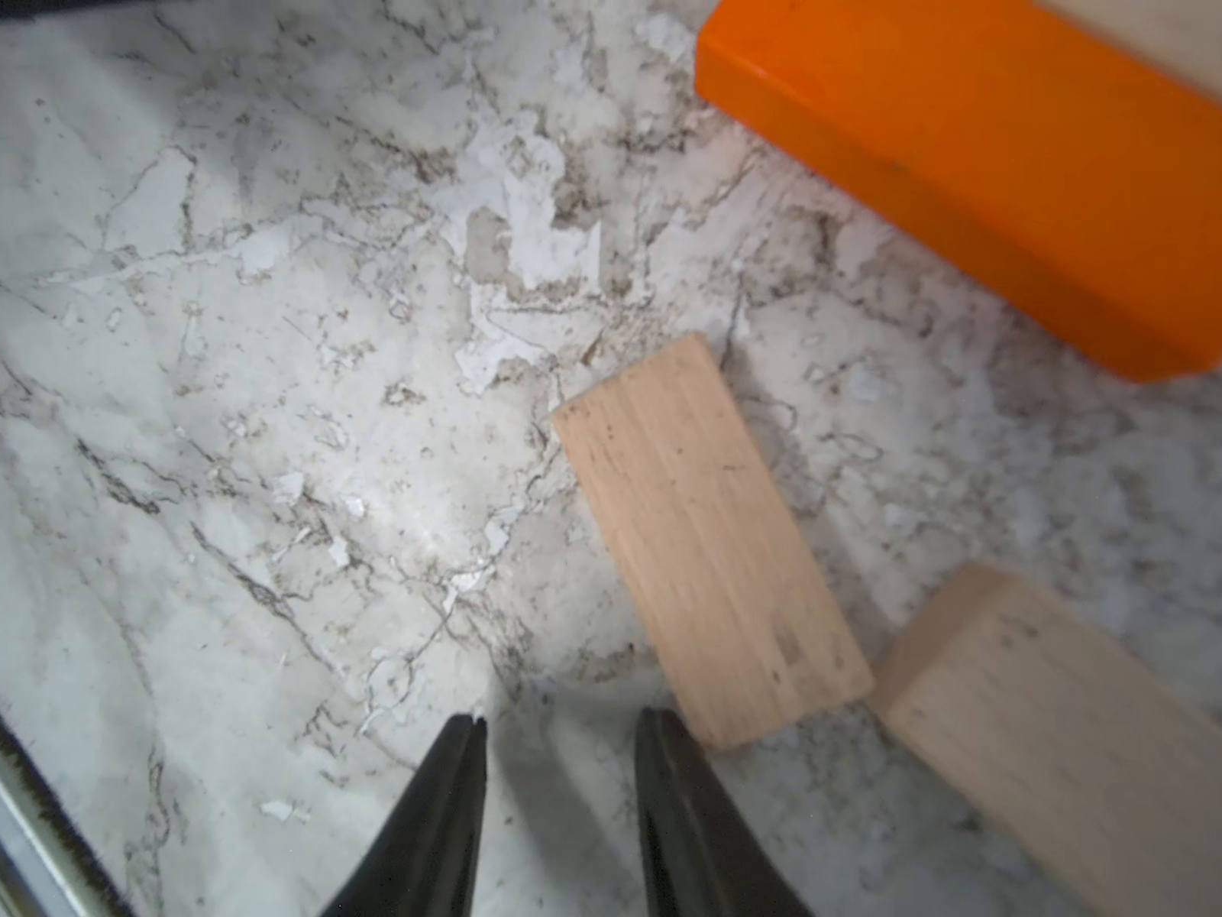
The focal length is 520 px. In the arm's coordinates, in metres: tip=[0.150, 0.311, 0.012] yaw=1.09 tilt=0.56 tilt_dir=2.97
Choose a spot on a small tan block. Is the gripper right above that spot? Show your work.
Small tan block: at (706, 540)
Where the gripper would land: (550, 740)
Offset right in the picture ≈ 0.028 m
Offset up in the picture ≈ 0.038 m
Picture right, in the arm's axes = (cos(yaw), sin(yaw)) = (cos(1.09), sin(1.09)) = (0.462, 0.887)
Picture up, in the arm's axes = (-sin(yaw), cos(yaw)) = (-0.887, 0.462)
Move = offset right × picture right + offset up × picture up = 0.028 × (0.462, 0.887) + 0.038 × (-0.887, 0.462) = (-0.021, 0.042) m
Goal = tip + move = (0.150, 0.311) + (-0.021, 0.042) = (0.129, 0.353) m
Distance to move = √((-0.021)² + 0.042²) = 0.047 m
Lined up (within 0.02 m)? 0.047 ≥ 0.02, so no
